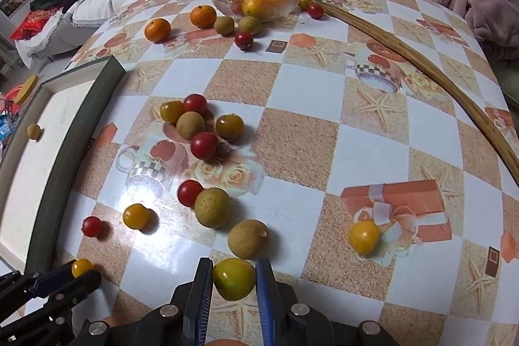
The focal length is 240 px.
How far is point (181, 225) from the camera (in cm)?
18.0
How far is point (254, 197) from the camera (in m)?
0.174
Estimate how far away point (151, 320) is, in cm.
7.0
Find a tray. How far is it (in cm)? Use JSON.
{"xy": [36, 174], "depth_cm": 24.6}
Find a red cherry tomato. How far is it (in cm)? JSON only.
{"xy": [190, 188], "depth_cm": 16.8}
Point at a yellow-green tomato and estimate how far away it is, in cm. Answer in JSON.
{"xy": [233, 273], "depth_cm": 10.9}
